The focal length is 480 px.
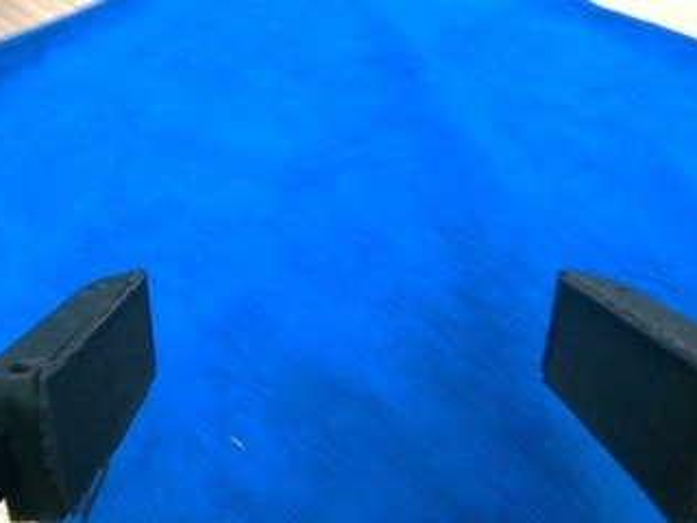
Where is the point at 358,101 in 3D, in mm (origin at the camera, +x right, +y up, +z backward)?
(4, 65, -193)

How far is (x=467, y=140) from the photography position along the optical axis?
0.184 meters

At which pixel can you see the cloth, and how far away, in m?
(349,197), 0.169 m

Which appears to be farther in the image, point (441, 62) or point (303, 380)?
point (441, 62)

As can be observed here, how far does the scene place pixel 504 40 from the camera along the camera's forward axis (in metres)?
0.220

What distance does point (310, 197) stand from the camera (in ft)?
0.550

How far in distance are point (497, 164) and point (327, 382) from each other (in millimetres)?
103

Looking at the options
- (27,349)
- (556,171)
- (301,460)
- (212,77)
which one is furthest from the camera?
(212,77)

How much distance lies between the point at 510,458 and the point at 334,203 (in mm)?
95

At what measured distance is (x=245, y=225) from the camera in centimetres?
16.1

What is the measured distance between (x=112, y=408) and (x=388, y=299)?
92mm

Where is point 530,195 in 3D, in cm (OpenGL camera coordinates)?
(6.4, 2.4, -17.3)

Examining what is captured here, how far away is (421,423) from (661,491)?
6.3cm

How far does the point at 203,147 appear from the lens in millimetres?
178

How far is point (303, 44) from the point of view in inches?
8.40

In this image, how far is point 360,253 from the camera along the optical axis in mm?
158

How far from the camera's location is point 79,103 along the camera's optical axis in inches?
7.44

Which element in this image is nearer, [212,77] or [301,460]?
[301,460]
